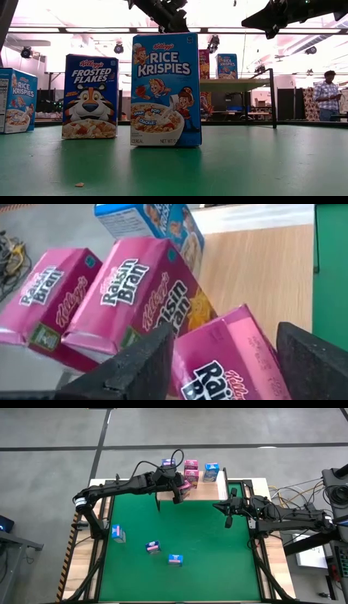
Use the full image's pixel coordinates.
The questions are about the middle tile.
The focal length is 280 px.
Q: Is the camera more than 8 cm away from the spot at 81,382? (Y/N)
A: N
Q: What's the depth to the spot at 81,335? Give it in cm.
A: I'd estimate 12.8 cm.
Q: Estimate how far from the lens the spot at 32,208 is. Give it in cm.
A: 298.8 cm from the camera.
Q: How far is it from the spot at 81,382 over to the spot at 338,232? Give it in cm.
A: ~44.0 cm
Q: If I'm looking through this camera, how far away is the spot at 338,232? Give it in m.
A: Roughly 0.392 m from the viewpoint.
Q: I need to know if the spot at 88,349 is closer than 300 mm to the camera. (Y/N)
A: Y
